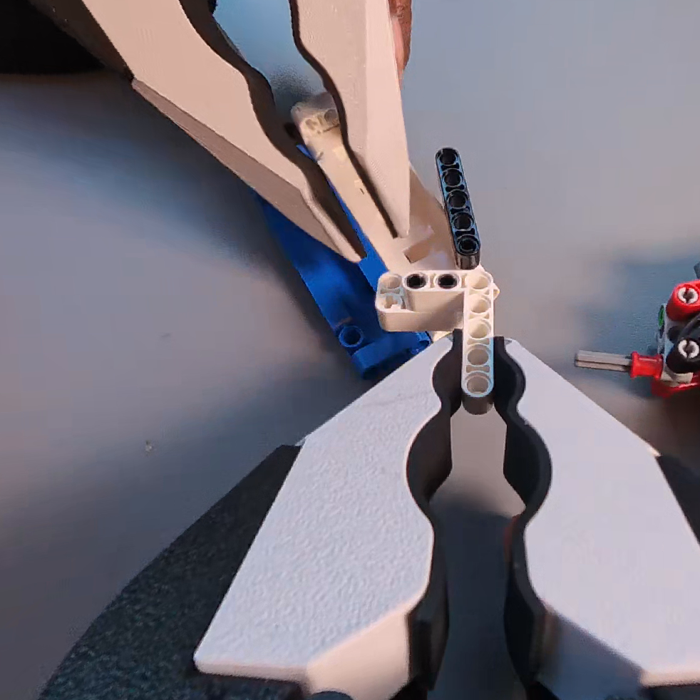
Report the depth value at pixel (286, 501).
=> 0.088 m
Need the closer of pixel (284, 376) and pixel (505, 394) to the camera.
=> Pixel (505, 394)
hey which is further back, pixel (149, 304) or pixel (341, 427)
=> Pixel (149, 304)
